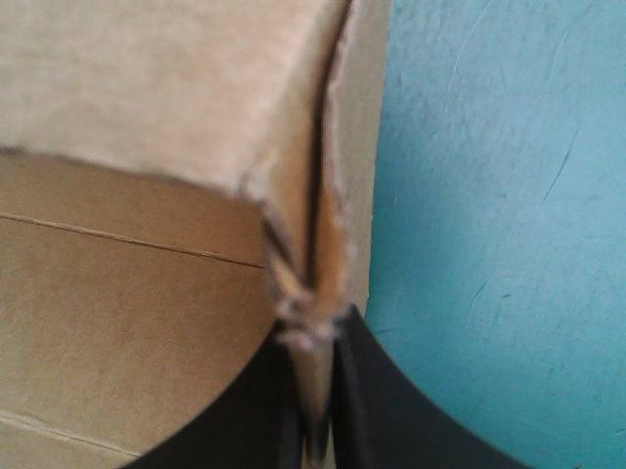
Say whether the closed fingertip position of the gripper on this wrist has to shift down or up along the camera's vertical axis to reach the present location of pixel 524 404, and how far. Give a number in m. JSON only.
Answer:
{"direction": "down", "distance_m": 0.072}

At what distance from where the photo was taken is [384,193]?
0.273m

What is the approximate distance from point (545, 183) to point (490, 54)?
0.075 metres

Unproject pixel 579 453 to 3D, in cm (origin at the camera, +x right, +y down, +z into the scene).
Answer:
(14.3, 13.0, 26.0)

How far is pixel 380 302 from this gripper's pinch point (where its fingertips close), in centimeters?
16.0

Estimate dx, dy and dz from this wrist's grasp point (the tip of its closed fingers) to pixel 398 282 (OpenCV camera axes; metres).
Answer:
(0.048, 0.008, 0.152)

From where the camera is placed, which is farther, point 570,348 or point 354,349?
point 570,348

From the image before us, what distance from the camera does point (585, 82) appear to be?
252 mm

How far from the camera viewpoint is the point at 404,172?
0.888 feet

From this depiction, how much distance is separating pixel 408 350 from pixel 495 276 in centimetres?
6.4

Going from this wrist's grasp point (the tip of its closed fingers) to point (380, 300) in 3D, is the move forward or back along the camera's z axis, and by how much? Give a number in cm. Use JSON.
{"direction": "forward", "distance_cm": 15.4}

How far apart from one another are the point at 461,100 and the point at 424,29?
0.044m

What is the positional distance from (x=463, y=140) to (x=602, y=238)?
0.286ft

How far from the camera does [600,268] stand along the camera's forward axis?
9.99 inches

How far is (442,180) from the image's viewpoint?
0.267m

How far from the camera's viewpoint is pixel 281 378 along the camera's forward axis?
0.276ft

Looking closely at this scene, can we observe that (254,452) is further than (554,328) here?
No

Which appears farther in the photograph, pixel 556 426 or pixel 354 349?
pixel 556 426

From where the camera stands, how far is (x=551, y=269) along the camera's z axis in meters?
0.258

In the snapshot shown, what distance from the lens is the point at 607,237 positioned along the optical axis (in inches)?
9.94

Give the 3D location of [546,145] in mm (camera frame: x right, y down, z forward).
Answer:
(123, -35, 256)

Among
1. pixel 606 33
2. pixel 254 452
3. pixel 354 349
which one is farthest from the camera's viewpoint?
pixel 606 33

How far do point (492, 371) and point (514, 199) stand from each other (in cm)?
9.5

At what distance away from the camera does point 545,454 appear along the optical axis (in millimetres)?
263

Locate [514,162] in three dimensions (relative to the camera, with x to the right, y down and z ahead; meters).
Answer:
(0.108, -0.026, 0.260)

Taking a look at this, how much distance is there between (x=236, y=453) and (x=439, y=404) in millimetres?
239

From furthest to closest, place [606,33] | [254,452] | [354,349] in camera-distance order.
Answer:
[606,33] → [354,349] → [254,452]
